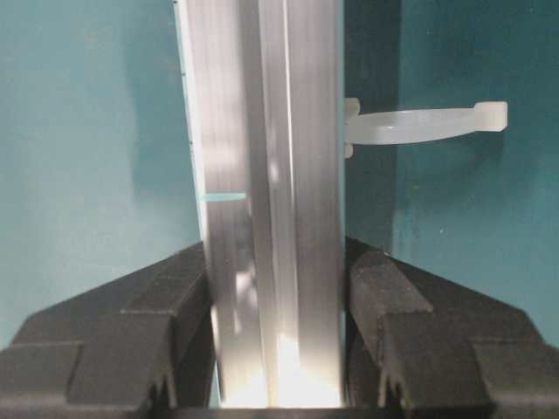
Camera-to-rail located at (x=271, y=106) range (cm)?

around 11 centimetres

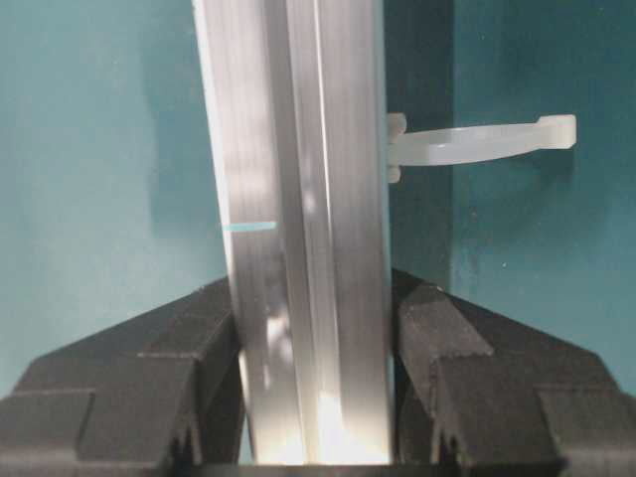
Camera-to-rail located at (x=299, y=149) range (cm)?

around 11 centimetres

